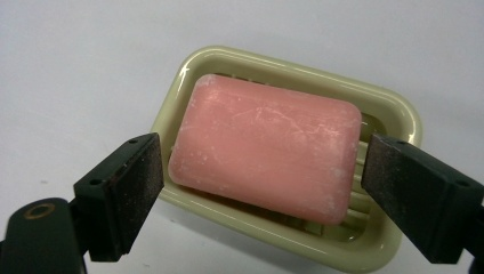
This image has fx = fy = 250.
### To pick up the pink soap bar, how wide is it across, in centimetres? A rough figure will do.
About 5 cm

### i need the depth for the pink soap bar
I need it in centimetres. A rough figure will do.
About 10 cm

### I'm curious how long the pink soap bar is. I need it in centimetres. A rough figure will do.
About 7 cm

